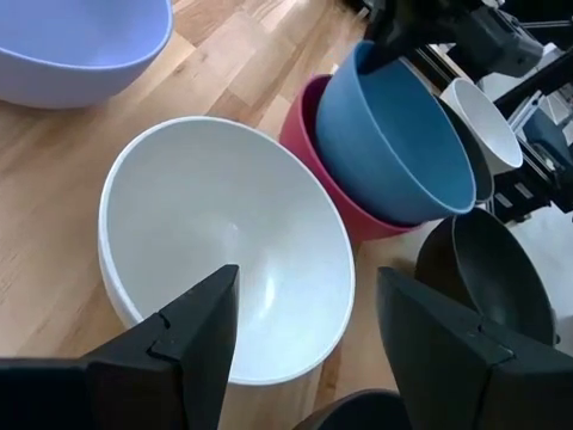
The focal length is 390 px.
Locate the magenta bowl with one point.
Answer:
(308, 142)

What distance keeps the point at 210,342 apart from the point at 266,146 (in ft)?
0.605

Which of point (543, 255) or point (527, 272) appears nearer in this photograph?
point (527, 272)

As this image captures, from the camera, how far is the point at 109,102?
0.282 meters

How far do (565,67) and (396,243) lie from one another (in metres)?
0.494

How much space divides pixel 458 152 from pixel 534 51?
10.4 cm

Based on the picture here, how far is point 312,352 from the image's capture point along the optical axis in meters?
0.205

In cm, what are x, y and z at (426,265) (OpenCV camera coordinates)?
(12.6, 4.6, 35.1)

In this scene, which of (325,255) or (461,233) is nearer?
(325,255)

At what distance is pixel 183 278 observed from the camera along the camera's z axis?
25.2 cm

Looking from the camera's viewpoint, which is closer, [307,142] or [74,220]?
[74,220]

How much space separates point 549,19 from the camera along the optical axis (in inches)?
24.67

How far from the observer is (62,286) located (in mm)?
209

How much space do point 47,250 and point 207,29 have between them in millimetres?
280

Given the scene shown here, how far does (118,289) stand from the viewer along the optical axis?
0.154 metres

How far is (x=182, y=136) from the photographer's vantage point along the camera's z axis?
0.221 meters

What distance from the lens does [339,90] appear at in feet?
0.923

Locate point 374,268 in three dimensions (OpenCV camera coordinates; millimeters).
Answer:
(85, 52, 379)
